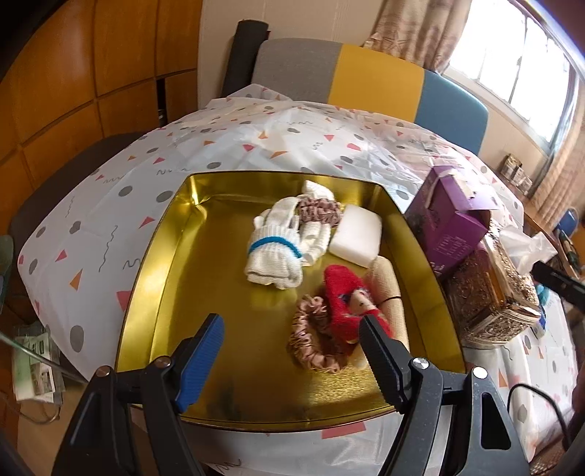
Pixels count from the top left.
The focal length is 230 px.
Tell me how far into the scene the spot at pixel (105, 291) sits, measured from the camera.
195 millimeters

Give me the depth of the spot at pixel (336, 287).
201 millimeters

Range to the spot at pixel (474, 243)?
191 millimeters

